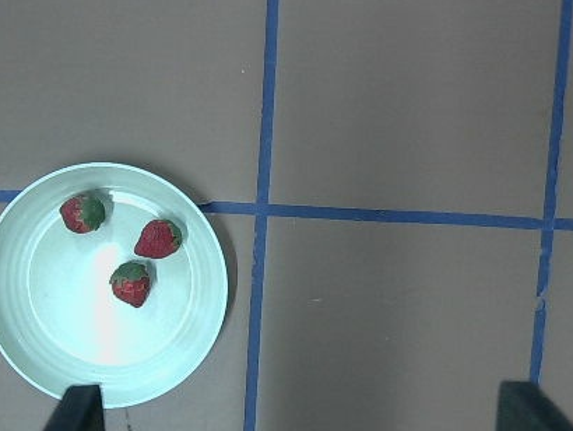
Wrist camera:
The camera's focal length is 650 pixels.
In the pointing direction, the distance still to close between the jaws and the plate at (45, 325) is 36.7 centimeters.
Taken left-right from the claw, the plate is located 19.2 centimeters to the left.
